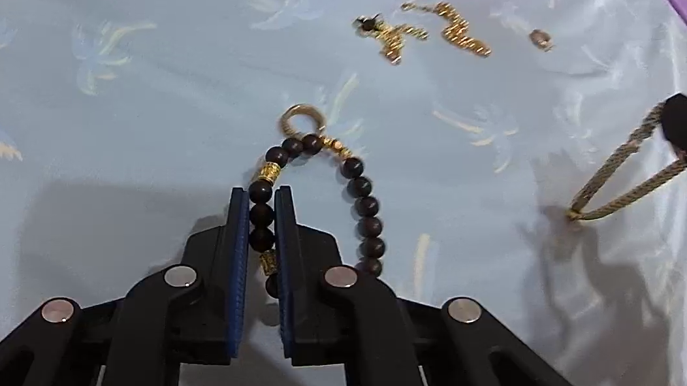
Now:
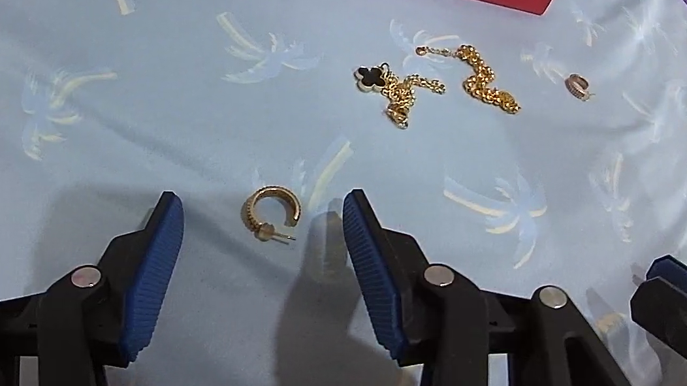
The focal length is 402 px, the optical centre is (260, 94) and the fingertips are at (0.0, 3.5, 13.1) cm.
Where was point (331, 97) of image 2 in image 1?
[336, 40]
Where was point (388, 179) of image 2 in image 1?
[388, 100]
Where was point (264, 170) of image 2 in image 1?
[292, 94]
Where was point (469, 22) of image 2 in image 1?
out of view
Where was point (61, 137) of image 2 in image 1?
[115, 76]
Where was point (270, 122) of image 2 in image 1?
[291, 58]
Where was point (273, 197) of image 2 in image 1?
[302, 114]
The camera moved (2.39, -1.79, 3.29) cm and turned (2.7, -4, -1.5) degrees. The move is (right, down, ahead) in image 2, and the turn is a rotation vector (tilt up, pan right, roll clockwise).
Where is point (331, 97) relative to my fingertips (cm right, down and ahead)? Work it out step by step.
In image 1: (336, 40)
Lens distortion: small
Without the rotation = (336, 40) rotated by (-2.7, 4, 1.5) degrees = (366, 61)
Parallax in y = 61 - 97 = -36 px
Pixels from centre = 61 - 94 = -33 px
Depth = (focal length × move down - pixels from centre × move ahead) / parallax = (402 × (-1.79) - (-33) × 3.29) / (-36) = (-719.58 - (-108.57)) / (-36) = -611.01 / (-36) = 17.0 cm
Right of the camera = (x - centre x) × depth / focal length = (331 - 260) × 17.0 / 402 = 3.0 cm
Down from the camera = (y - centre y) × depth / focal length = (97 - 94) × 17.0 / 402 = 0.1 cm
From the fingertips = (right, down, depth) - fingertips = (3.0, 0.1, 17.0) - (0.0, 3.5, 13.1) = (3.0, -3.4, 3.9) cm
Between the fingers? no
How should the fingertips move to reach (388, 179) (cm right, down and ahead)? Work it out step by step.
In image 1: (388, 100)
Lens distortion: small
Without the rotation = (388, 100) rotated by (-2.7, 4, 1.5) degrees = (420, 123)
Parallax in y = 123 - 179 = -56 px
Pixels from centre = 123 - 94 = 29 px
Depth = (focal length × move down - pixels from centre × move ahead) / parallax = (402 × (-1.79) - 29 × 3.29) / (-56) = (-719.58 - 95.41) / (-56) = -814.99 / (-56) = 14.6 cm
Right of the camera ≈ 4.9 cm
Down from the camera ≈ 3.3 cm
From the fingertips = (right, down, depth) - fingertips = (4.9, 3.3, 14.6) - (0.0, 3.5, 13.1) = (4.9, -0.2, 1.5) cm
Between the fingers? maybe
